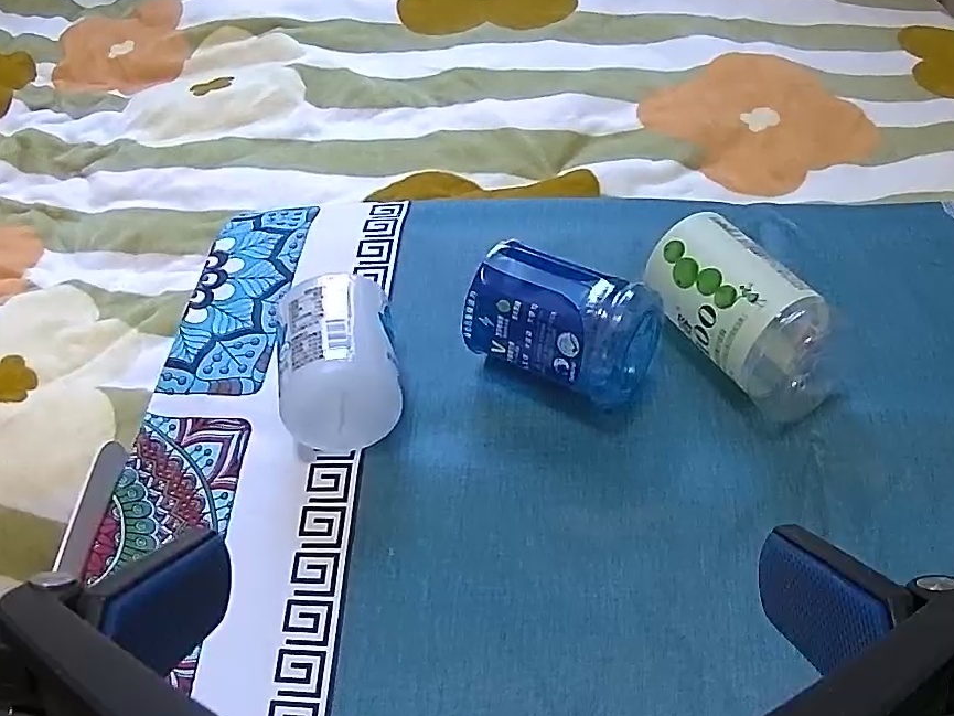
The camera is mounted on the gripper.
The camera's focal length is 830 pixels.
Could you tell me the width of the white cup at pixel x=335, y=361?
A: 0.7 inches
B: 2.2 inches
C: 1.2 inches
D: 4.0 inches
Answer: B
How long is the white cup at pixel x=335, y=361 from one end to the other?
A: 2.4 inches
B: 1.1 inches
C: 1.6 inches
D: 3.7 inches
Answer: D
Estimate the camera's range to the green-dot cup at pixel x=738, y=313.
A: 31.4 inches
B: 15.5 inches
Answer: B
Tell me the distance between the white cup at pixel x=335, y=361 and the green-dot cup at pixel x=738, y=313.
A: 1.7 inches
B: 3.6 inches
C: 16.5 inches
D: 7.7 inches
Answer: D
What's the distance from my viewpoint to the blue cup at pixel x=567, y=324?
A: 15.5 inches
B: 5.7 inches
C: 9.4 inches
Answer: A
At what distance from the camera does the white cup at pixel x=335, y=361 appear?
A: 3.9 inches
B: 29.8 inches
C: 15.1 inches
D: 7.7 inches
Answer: C
